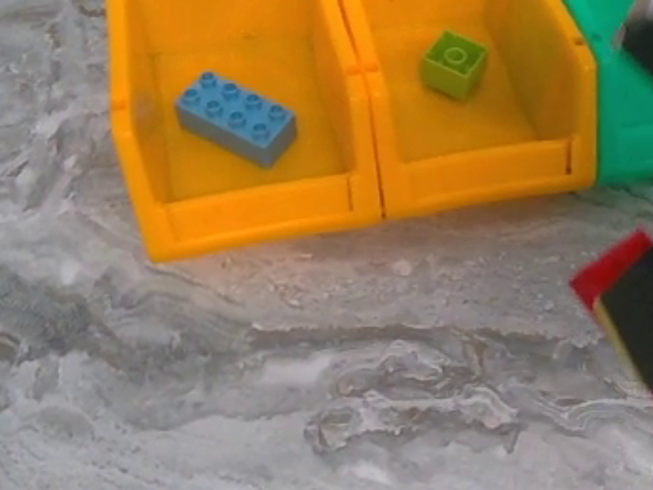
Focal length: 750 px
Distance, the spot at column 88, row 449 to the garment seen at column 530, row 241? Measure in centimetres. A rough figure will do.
I don't see any garment in this image.
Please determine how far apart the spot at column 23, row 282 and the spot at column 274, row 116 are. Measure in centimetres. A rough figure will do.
16 cm
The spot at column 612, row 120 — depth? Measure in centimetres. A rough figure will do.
39 cm
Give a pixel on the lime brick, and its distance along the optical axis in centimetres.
column 454, row 63, 46 cm
